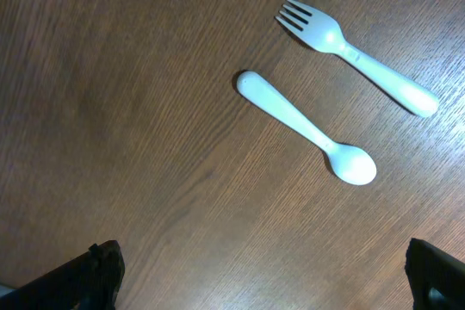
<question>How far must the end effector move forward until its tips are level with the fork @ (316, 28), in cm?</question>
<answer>approx. 17.0 centimetres</answer>
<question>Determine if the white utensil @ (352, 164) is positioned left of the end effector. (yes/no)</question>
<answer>no</answer>
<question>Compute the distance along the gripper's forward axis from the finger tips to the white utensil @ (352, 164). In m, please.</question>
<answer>approx. 0.161 metres</answer>
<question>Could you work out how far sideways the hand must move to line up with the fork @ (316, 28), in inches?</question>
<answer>right by 1.8 inches</answer>
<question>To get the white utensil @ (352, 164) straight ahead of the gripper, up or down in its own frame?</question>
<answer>down</answer>
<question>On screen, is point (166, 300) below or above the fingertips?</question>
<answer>below</answer>
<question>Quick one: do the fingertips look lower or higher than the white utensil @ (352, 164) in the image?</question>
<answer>lower</answer>
